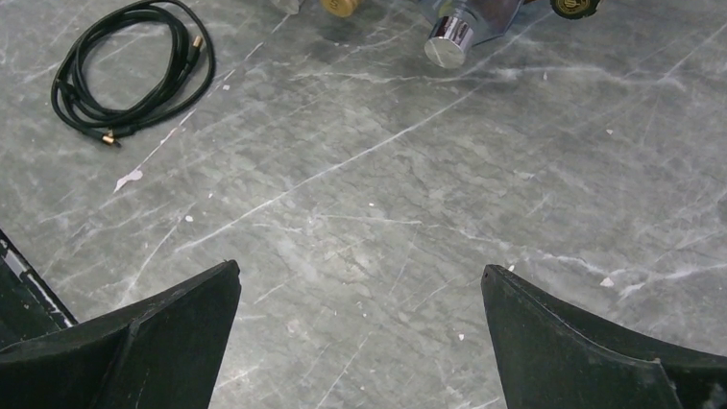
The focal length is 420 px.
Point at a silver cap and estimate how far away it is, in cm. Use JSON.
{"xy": [447, 46], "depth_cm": 31.7}
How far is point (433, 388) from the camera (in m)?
0.32
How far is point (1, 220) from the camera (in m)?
0.41
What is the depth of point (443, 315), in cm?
33.6
